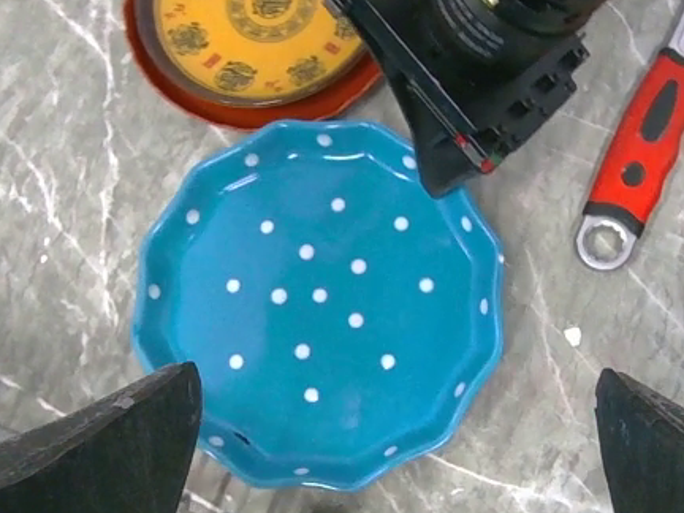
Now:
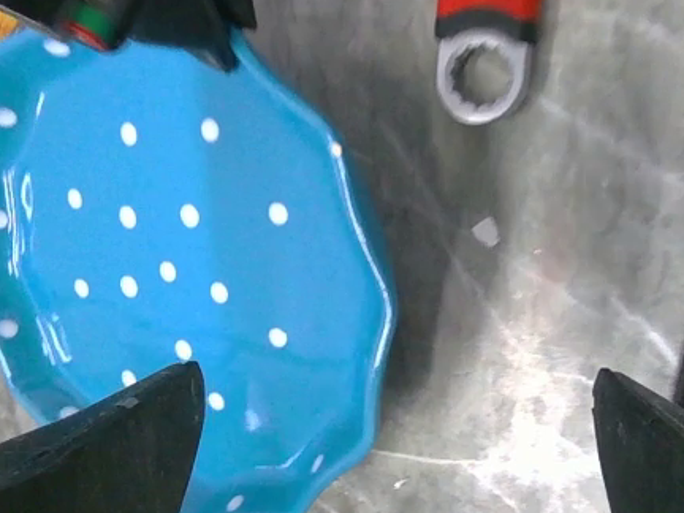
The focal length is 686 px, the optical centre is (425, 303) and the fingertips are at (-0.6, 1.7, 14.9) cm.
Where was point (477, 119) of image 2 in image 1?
[594, 266]
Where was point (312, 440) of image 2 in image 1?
[389, 439]
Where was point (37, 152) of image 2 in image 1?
[257, 188]
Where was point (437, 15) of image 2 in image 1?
[588, 200]
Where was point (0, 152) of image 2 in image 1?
[231, 177]
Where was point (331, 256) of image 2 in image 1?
[456, 321]
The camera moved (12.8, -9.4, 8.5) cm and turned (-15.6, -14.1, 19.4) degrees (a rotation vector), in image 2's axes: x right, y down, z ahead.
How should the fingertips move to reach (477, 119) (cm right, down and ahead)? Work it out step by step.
Match in image 1: (594, 266)
Lens distortion: small
Without the rotation = (594, 266) rotated by (15.6, 14.1, -19.4) degrees = (744, -37)
Disparity in x = 744 - 477 = 267 px
Pixels from centre = 744 - 425 = 319 px
Depth = (focal length * move right - pixels from centre * move ahead) / disparity = (686 * 12.8 - 319 * 8.5) / 267 = (8780.8 - 2711.5) / 267 = 6069.3 / 267 = 22.7 cm
Right of the camera = (x - centre x) * depth / focal length = (477 - 425) * 22.7 / 686 = 1.7 cm
Down from the camera = (y - centre y) * depth / focal length = (119 - 303) * 22.7 / 686 = -6.1 cm
From the fingertips = (right, down, depth) - fingertips = (1.7, -6.1, 22.7) - (-0.6, 1.7, 14.9) = (2.3, -7.8, 7.8) cm
Between the fingers? no
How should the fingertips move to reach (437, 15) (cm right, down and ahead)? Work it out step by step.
Match in image 1: (588, 200)
Lens distortion: small
Without the rotation = (588, 200) rotated by (15.6, 14.1, -19.4) degrees = (716, -114)
Disparity in x = 716 - 437 = 279 px
Pixels from centre = 716 - 425 = 291 px
Depth = (focal length * move right - pixels from centre * move ahead) / disparity = (686 * 12.8 - 291 * 8.5) / 279 = (8780.8 - 2473.5) / 279 = 6307.3 / 279 = 22.6 cm
Right of the camera = (x - centre x) * depth / focal length = (437 - 425) * 22.6 / 686 = 0.4 cm
Down from the camera = (y - centre y) * depth / focal length = (15 - 303) * 22.6 / 686 = -9.5 cm
From the fingertips = (right, down, depth) - fingertips = (0.4, -9.5, 22.6) - (-0.6, 1.7, 14.9) = (1.0, -11.2, 7.7) cm
Between the fingers? no
